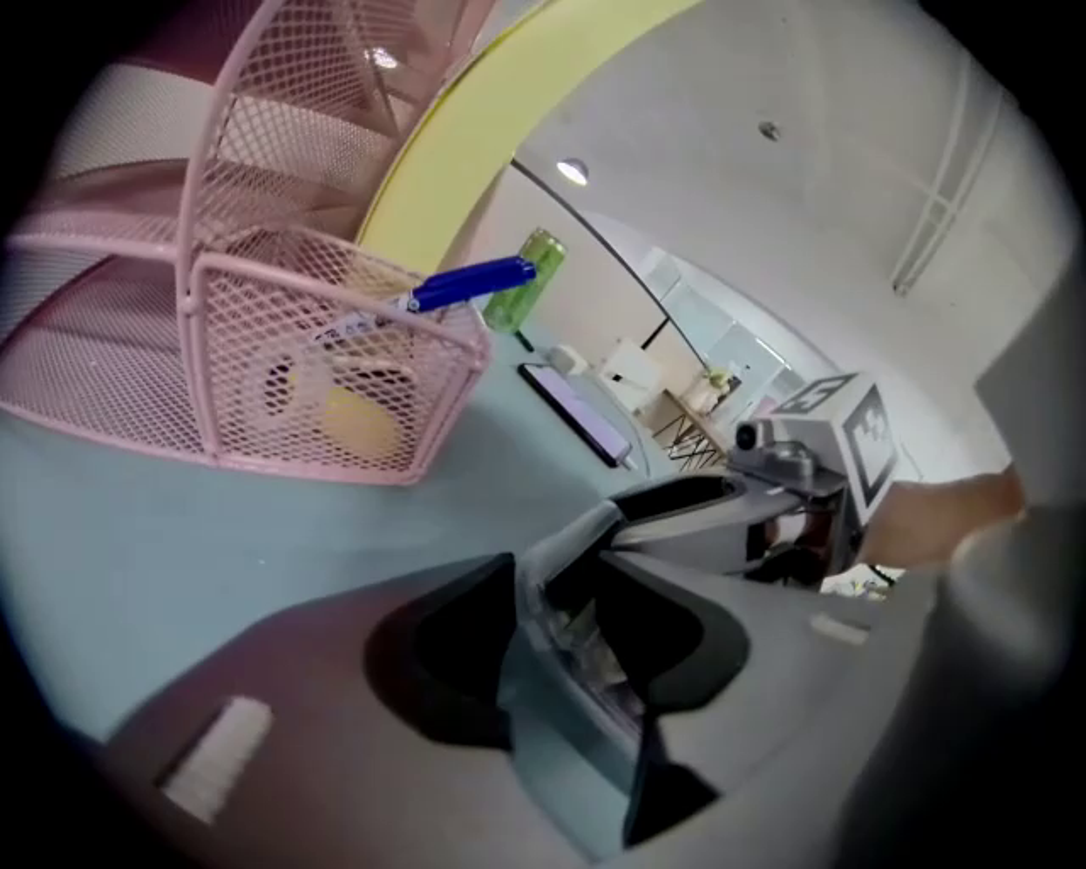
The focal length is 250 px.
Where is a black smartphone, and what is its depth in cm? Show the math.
Position in the image: (555, 391)
Edges: (528, 364), (623, 459)
Size in the image = √((623 - 528)² + (459 - 364)²) = 134 px
Physical size ≈ 15.2 cm
Distance from the camera = focal length · physical size / size in the image = 250 · 15.2 / 134 = 28.4 cm
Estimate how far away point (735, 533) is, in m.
0.093
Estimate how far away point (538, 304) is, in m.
0.624
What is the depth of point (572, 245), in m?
0.535
